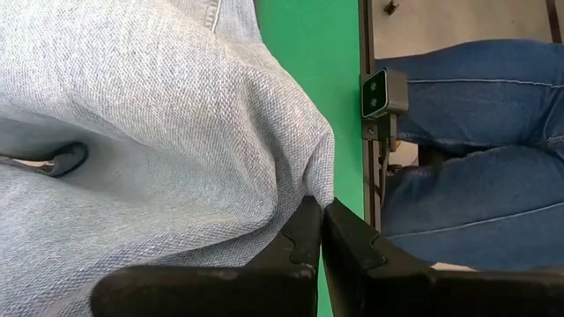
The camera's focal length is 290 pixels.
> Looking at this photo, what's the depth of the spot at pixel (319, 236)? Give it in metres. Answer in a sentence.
In this image, the depth of the spot at pixel (319, 236) is roughly 0.079 m.
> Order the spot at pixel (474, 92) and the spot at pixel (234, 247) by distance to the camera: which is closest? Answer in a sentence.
Depth-wise, of the spot at pixel (474, 92) and the spot at pixel (234, 247), the nearer is the spot at pixel (234, 247).
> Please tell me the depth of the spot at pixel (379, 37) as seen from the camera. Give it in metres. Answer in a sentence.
The distance between the camera and the spot at pixel (379, 37) comes out to 1.401 m.
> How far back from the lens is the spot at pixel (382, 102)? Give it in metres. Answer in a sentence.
The spot at pixel (382, 102) lies at roughly 0.288 m from the camera.
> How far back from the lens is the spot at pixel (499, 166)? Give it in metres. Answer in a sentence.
The estimated depth of the spot at pixel (499, 166) from the camera is 0.468 m.
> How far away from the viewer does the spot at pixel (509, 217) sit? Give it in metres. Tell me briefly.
The depth of the spot at pixel (509, 217) is 0.441 m.
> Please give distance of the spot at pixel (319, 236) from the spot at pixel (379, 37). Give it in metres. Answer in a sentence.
The distance separating the spot at pixel (319, 236) and the spot at pixel (379, 37) is roughly 1.538 m.
